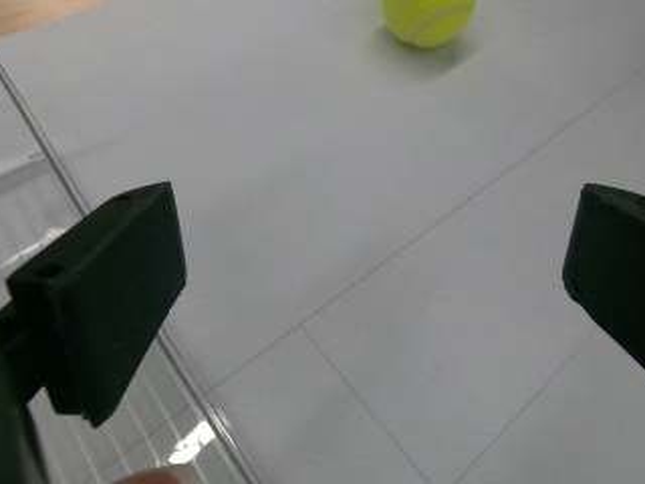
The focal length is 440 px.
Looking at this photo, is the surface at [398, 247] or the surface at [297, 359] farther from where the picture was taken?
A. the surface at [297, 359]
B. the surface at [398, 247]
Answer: B. the surface at [398, 247]
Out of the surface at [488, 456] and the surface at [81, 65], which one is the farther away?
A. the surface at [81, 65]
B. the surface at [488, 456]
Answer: A. the surface at [81, 65]
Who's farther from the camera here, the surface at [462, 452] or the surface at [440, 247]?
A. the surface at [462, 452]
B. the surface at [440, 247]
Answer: B. the surface at [440, 247]
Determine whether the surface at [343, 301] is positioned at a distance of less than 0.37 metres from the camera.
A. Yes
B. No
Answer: A. Yes
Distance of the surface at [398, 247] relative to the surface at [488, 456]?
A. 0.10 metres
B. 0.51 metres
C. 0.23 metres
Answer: A. 0.10 metres
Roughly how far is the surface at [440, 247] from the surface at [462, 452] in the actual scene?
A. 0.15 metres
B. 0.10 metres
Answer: B. 0.10 metres
